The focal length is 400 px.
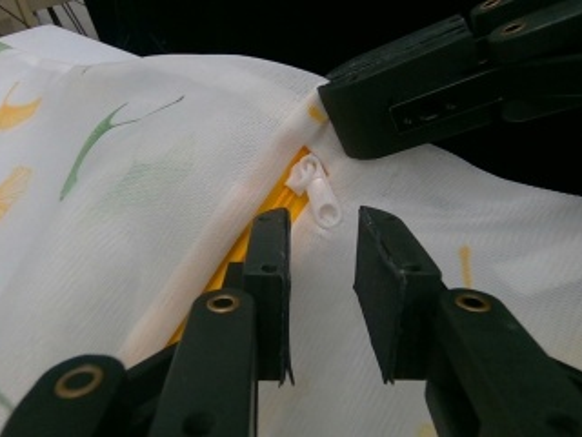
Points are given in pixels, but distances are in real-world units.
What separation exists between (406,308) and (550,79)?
0.058 m

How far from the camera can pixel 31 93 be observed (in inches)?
10.76

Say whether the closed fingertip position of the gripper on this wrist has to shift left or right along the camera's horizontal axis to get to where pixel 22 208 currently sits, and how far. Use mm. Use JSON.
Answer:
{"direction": "left", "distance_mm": 143}

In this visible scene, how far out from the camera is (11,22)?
1152 millimetres

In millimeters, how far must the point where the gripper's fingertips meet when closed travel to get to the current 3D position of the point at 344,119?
36

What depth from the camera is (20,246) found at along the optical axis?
0.587 ft

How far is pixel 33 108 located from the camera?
26.1 centimetres

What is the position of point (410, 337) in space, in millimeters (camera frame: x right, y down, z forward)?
(22, 22, 72)

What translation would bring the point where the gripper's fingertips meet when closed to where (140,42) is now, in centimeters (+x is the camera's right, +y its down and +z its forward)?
(-43.2, -50.5, 98.8)

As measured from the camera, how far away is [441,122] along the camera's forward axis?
0.097 metres

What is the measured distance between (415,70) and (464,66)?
0.035 ft

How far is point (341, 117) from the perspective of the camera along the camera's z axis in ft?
0.351

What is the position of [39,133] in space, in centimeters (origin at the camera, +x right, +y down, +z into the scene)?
(-15.7, -5.3, 24.0)

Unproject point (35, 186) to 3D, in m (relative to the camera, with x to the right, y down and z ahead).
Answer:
(-0.137, -0.017, 0.208)

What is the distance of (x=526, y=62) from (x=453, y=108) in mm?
17

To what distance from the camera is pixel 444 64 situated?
0.296 feet

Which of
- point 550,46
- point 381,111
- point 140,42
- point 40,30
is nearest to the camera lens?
point 550,46

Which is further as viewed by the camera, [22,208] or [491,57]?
[22,208]

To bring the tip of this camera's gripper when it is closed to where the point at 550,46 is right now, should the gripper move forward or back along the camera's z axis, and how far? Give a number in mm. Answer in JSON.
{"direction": "back", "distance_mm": 34}

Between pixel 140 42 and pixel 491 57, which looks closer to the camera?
pixel 491 57

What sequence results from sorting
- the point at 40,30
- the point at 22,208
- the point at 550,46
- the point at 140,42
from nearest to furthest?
the point at 550,46
the point at 22,208
the point at 40,30
the point at 140,42

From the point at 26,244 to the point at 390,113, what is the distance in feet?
0.564

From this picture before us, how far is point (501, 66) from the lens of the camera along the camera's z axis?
8.6 cm

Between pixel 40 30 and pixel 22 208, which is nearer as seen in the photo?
pixel 22 208

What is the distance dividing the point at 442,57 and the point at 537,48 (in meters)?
0.018

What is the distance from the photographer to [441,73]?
9.2cm

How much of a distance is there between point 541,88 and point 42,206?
0.700 ft
